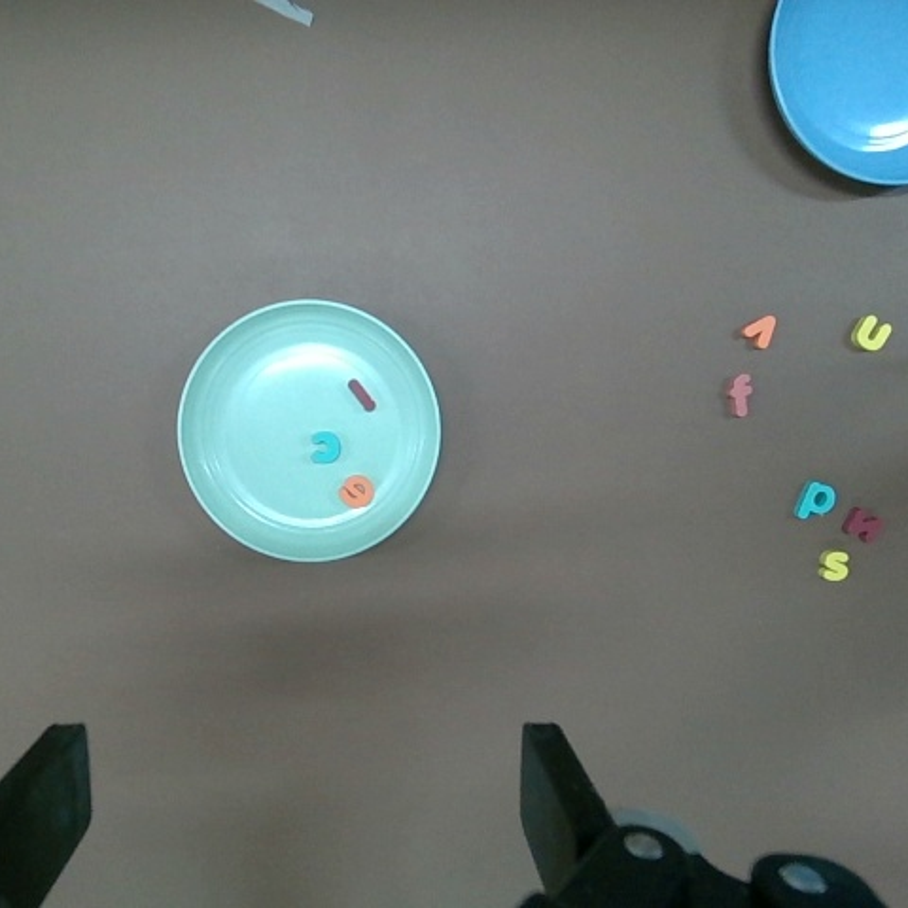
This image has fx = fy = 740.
The three-part move needed to put the fingertips on the green plate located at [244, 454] is 0.075 m left, 0.032 m up and 0.410 m forward.
